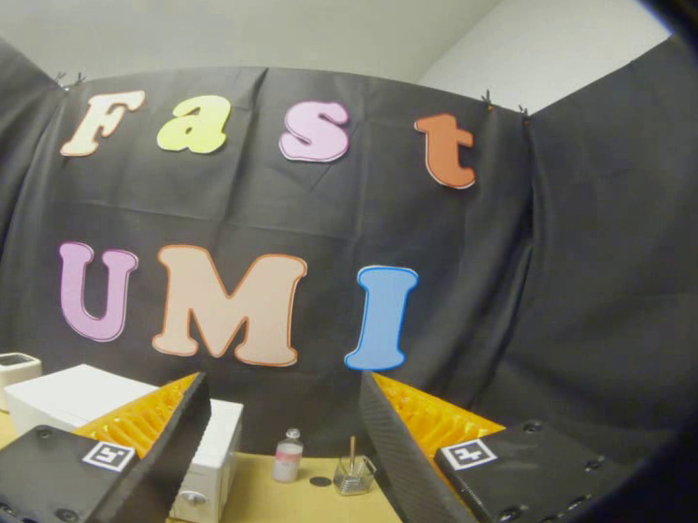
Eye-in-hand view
Camera-to-pixel x=425, y=317 range?
The camera's distance to pixel x=425, y=317 comes out to 80 cm.

Tell me the distance from the viewpoint to pixel x=528, y=360.
From where the picture was taken, pixel x=528, y=360 is about 72 cm away.

Which is the far one, pixel x=39, y=132 or pixel x=300, y=56?
Of the two, pixel x=39, y=132 and pixel x=300, y=56, the farther is pixel x=300, y=56.

